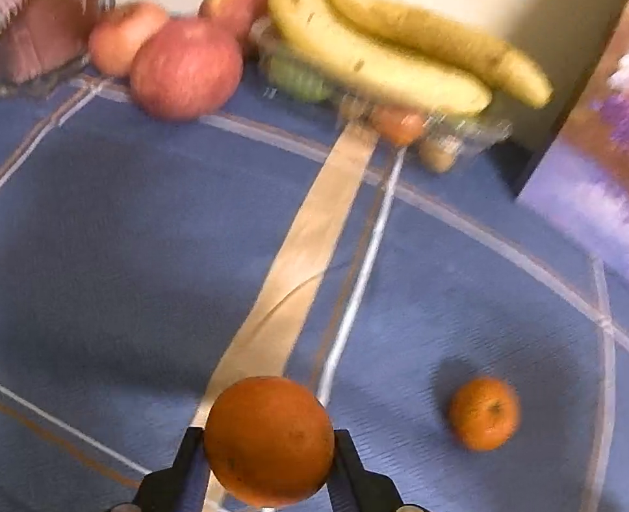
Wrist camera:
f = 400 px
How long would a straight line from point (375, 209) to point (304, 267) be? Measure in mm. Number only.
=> 66
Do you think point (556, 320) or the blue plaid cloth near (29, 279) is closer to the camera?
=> blue plaid cloth near (29, 279)
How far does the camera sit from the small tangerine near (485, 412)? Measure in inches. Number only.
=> 6.4
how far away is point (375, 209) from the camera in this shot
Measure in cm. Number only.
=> 24.3
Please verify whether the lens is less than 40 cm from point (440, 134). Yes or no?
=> yes
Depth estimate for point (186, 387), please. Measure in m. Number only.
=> 0.159
